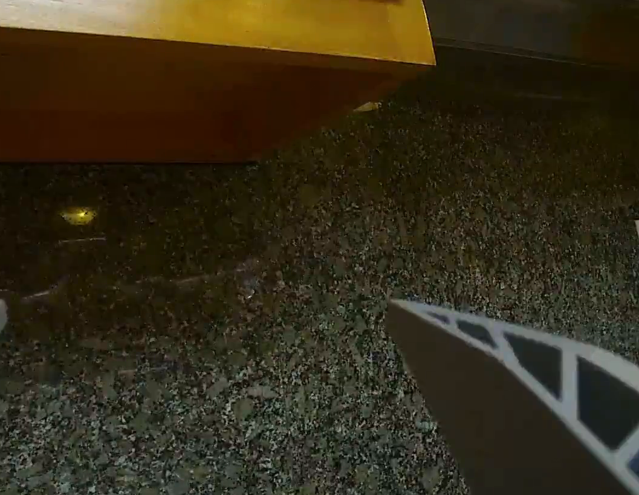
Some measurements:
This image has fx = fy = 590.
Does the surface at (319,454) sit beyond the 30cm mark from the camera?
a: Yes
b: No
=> a: Yes
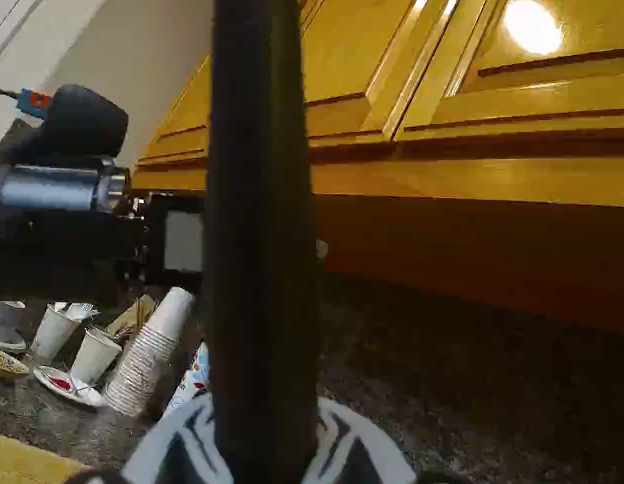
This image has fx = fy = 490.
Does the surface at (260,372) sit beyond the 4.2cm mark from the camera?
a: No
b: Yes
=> b: Yes
